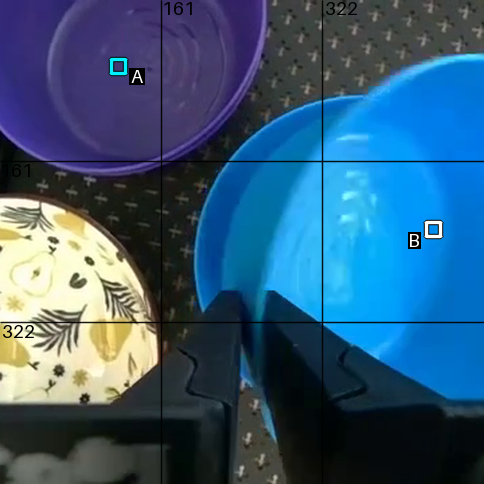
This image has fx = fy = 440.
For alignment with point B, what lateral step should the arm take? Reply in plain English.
Roughly 0.07 m to the right for point B.

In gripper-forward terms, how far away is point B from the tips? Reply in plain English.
Roughly 0.05 m.

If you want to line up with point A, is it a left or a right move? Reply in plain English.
Left, no doubt.

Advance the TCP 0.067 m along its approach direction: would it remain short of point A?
yes

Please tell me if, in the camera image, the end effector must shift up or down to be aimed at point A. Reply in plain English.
It has to go up to point at point A.

